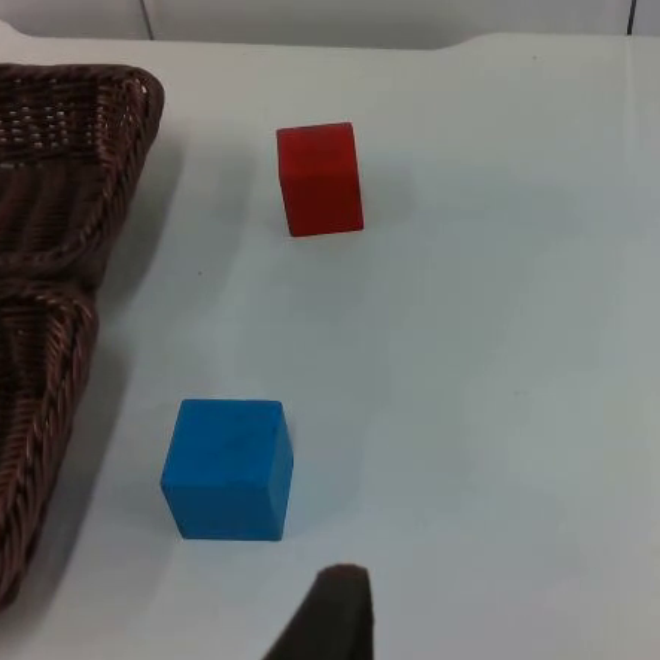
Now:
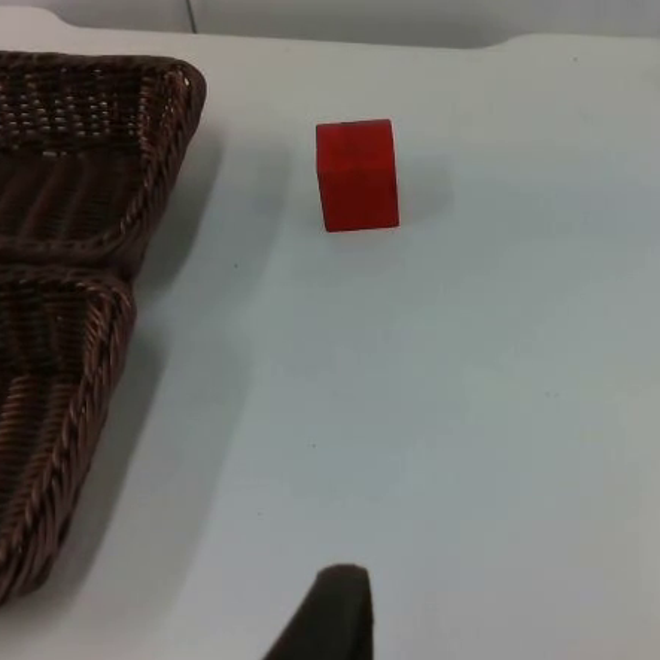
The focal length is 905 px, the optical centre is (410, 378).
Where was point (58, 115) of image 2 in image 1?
[15, 126]
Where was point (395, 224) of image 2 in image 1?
[359, 227]
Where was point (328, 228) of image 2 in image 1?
[292, 233]
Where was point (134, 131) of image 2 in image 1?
[93, 141]
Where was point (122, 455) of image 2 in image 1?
[89, 468]
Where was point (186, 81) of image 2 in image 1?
[144, 88]
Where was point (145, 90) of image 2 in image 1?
[102, 98]
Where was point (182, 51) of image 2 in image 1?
[138, 58]
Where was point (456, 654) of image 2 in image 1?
[432, 657]
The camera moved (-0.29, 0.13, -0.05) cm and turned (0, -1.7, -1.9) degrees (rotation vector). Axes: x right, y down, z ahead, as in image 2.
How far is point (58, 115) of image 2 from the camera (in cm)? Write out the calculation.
Match in image 1: (15, 126)
Lens distortion: small
Without the rotation = (15, 126) rotated by (0, 1.7, 1.9) degrees = (55, 117)
Shift in x = 55 − 58 = -3 px, too small to triangulate
Depth by eye ≈ 61.6 cm
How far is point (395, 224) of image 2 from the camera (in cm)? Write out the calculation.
Match in image 1: (359, 227)
Lens distortion: small
Without the rotation = (359, 227) rotated by (0, 1.7, 1.9) degrees = (391, 226)
Shift in x = 391 − 395 = -4 px, too small to triangulate
Depth by eye ≈ 58.7 cm
